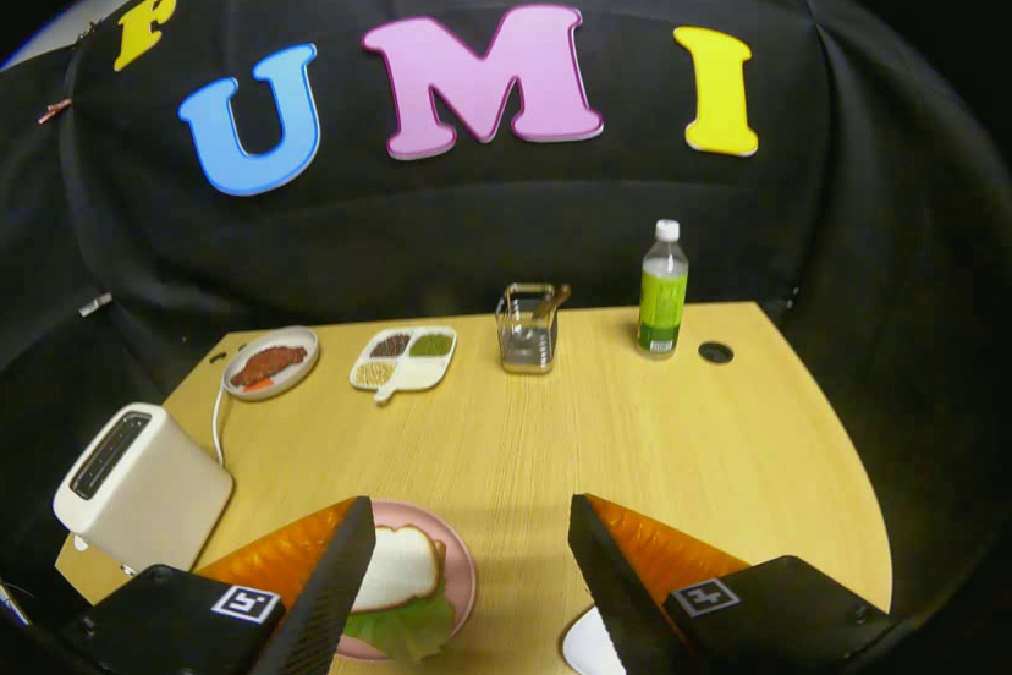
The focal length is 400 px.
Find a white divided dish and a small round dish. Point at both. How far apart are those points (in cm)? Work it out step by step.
White divided dish: pixel (403, 360), depth ≈ 61.1 cm
Small round dish: pixel (270, 363), depth ≈ 66.3 cm
Offset across the image ≈ 26.3 cm
Depth offset = 66.3 - 61.1 = 5.2 cm
Total distance = sqrt(offset across the image^2 + depth offset^2) = sqrt(26.3^2 + 5.2^2) = 26.8 cm
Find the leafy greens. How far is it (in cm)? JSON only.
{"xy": [403, 626], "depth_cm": 26.3}
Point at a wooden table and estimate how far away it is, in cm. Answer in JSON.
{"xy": [538, 445], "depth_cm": 44.4}
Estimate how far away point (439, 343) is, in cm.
63.3
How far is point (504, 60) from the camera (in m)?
0.456
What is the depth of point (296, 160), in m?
0.590
